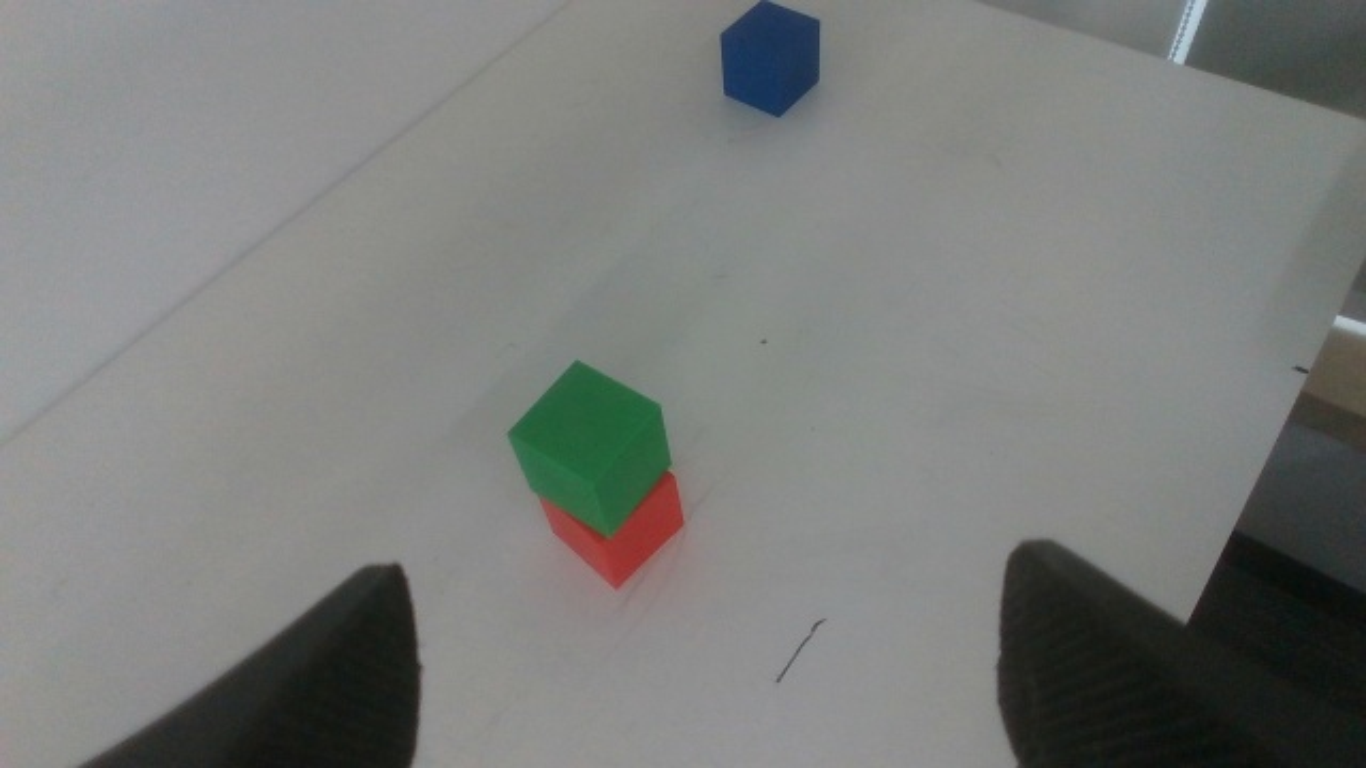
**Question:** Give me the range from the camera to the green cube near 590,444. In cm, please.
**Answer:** roughly 42.0 cm

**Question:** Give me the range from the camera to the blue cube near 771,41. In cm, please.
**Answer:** roughly 70.6 cm

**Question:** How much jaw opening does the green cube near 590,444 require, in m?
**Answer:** roughly 0.065 m

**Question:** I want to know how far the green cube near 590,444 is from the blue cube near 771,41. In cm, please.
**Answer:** roughly 41.1 cm

